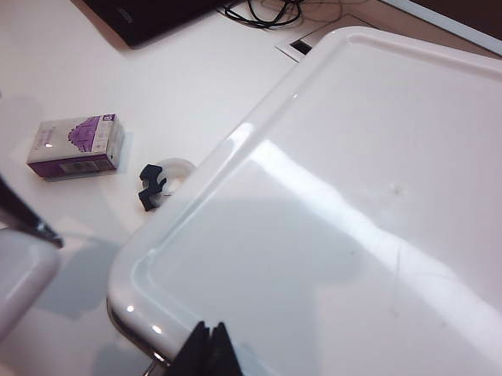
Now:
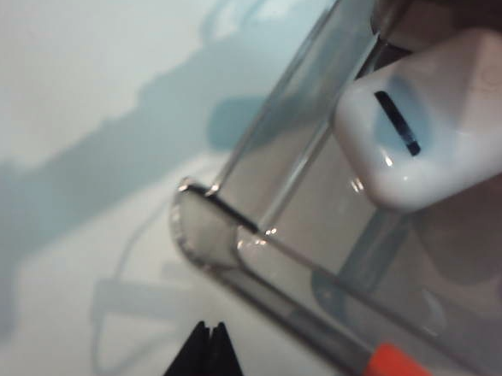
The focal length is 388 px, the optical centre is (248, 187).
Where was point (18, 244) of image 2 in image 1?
out of view
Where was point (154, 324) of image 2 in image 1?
out of view
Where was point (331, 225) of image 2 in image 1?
out of view
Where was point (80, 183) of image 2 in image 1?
out of view
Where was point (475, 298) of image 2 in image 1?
out of view
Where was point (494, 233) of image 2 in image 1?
out of view
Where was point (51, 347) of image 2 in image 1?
out of view
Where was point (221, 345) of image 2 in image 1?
on the gripper
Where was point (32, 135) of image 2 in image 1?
out of view
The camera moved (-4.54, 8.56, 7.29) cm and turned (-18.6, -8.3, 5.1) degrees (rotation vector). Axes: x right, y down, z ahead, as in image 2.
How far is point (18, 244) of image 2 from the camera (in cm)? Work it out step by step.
In image 1: out of view, so can't triangulate
Depth ≈ 23.7 cm
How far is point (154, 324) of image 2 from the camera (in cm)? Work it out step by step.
In image 1: out of view, so can't triangulate
Depth ≈ 19.6 cm
